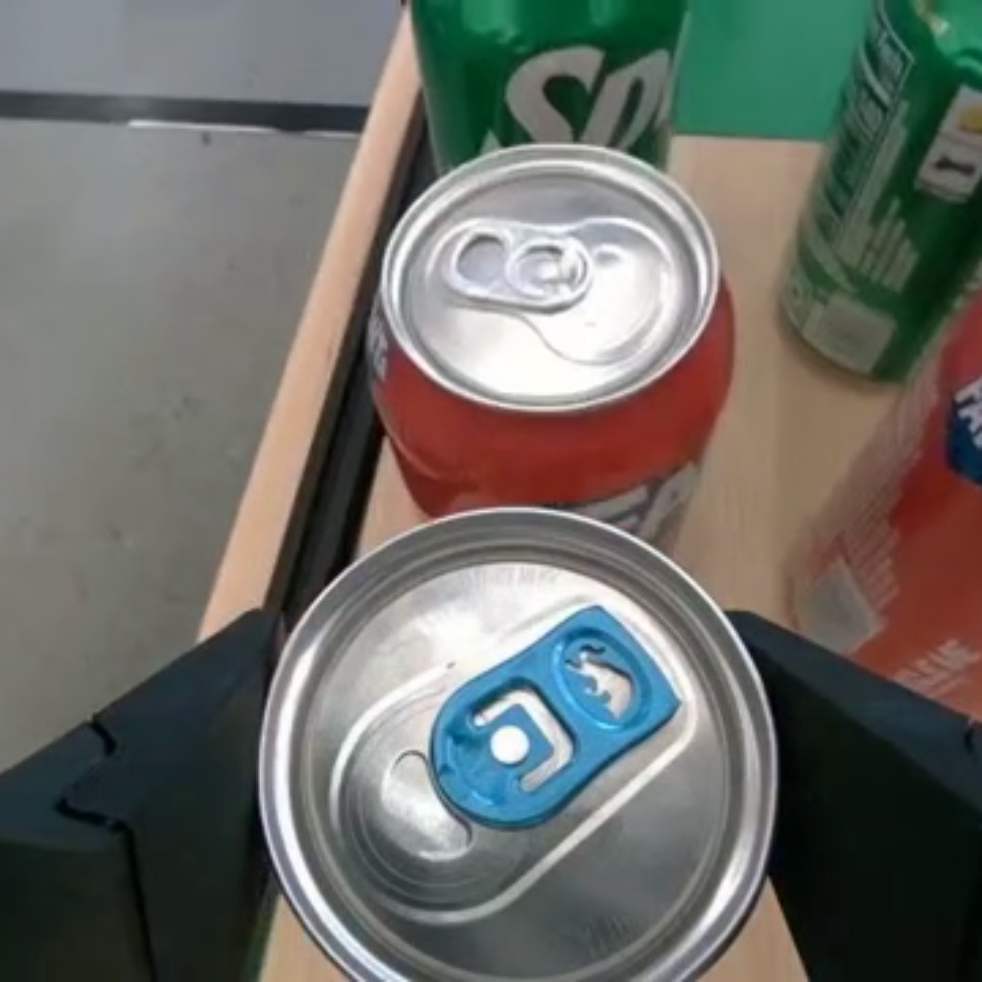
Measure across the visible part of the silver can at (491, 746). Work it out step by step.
Actual span ≈ 5.2 cm
Opposite edges: (263, 746), (773, 746)
Span in pixels = 773 - 263 = 510 px
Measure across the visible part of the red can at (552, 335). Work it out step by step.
Actual span ≈ 6.2 cm
Opposite edges: (374, 315), (731, 355)
Span in pixels = √((731 - 374)² + (355 - 315)²) = 359 px
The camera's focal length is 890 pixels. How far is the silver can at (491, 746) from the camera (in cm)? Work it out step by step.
Depth = focal length × actual span / span in pixels = 890 × 5.2 / 510 = 9.1 cm
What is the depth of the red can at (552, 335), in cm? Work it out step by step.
Depth = focal length × actual span / span in pixels = 890 × 6.2 / 359 = 15.4 cm
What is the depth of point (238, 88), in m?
1.702
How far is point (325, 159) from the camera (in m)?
1.577
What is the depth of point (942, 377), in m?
0.155
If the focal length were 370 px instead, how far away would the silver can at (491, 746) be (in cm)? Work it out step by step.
Depth = focal length × actual span / span in pixels = 370 × 5.2 / 510 = 3.8 cm
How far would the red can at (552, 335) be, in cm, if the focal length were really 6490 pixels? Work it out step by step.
Depth = focal length × actual span / span in pixels = 6490 × 6.2 / 359 = 112.1 cm
